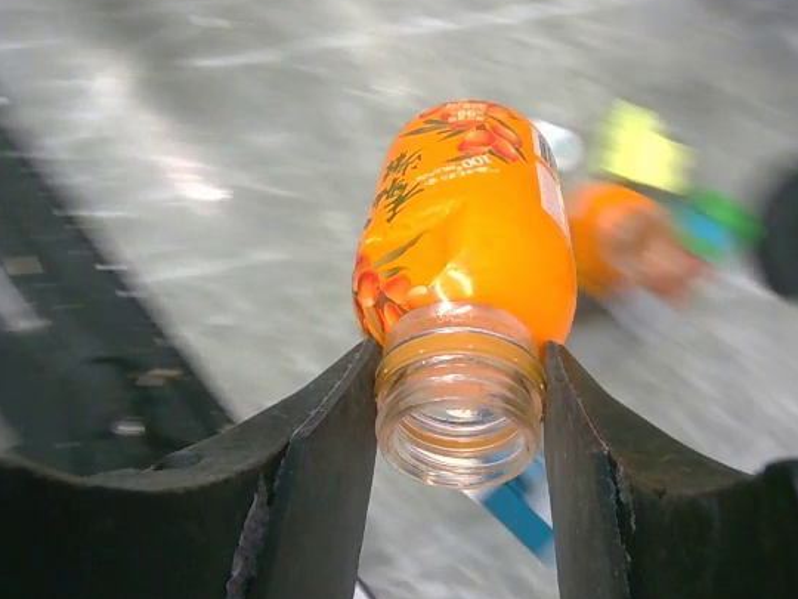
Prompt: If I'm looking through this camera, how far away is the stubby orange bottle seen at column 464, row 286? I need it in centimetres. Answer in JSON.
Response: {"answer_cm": 14}

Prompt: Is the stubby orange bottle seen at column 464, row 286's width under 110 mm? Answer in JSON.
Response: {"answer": true}

